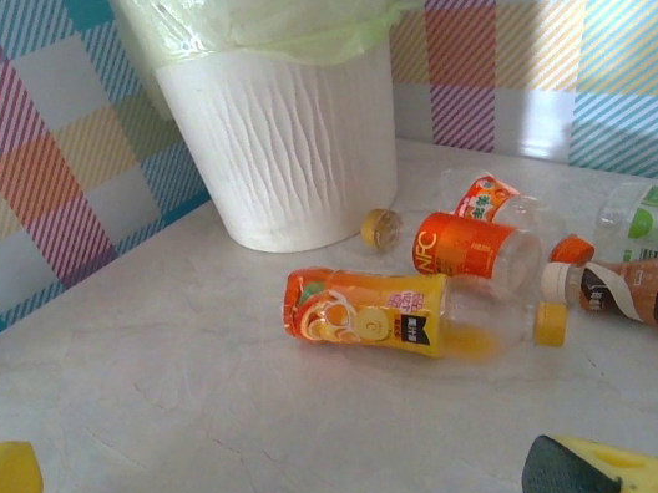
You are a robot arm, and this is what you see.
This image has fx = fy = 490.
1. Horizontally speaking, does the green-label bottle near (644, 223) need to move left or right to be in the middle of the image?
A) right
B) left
B
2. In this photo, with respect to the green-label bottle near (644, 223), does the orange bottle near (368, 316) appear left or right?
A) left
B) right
A
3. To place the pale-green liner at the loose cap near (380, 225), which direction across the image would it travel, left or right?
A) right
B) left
A
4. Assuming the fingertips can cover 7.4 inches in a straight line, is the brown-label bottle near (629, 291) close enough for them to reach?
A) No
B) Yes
A
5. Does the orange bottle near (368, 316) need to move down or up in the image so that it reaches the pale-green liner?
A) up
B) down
A
